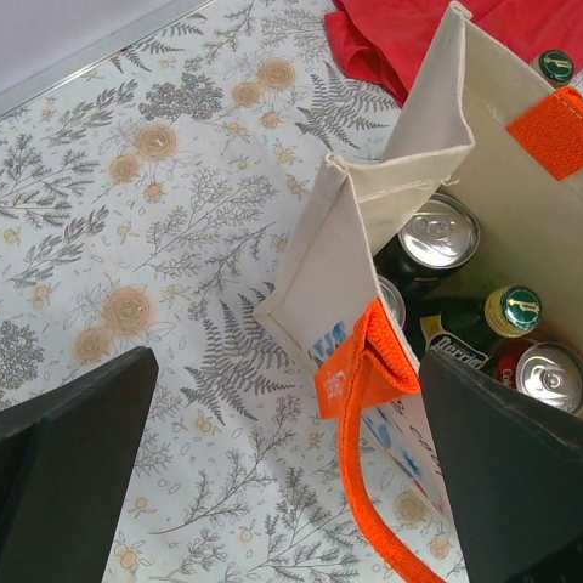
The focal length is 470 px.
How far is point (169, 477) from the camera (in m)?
0.390
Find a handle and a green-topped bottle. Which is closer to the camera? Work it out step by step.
Handle: pixel (374, 364), depth ≈ 18.2 cm
Green-topped bottle: pixel (554, 63), depth ≈ 29.8 cm
Comparison: 18.2 < 29.8
Answer: handle
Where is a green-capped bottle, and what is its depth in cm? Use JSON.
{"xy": [511, 306], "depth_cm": 25.3}
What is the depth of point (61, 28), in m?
0.456
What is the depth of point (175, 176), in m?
0.459
